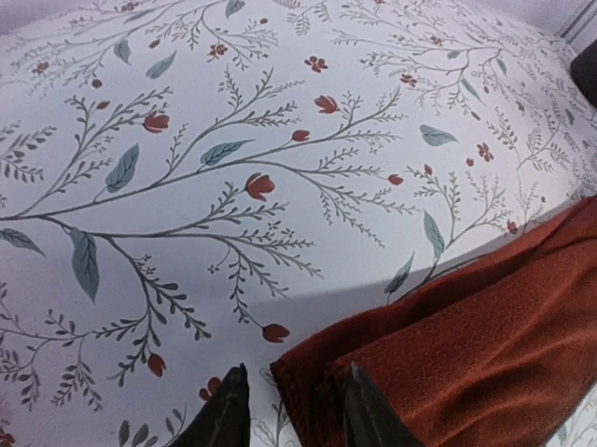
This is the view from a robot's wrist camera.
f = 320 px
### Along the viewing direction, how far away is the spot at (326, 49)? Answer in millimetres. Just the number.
216

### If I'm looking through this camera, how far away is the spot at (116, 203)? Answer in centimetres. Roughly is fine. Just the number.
15

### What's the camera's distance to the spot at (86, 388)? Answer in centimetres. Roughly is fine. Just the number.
11

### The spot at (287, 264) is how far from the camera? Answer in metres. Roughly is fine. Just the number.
0.15

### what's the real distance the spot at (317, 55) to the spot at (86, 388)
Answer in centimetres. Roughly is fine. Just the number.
25

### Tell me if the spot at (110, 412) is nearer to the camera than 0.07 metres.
No.

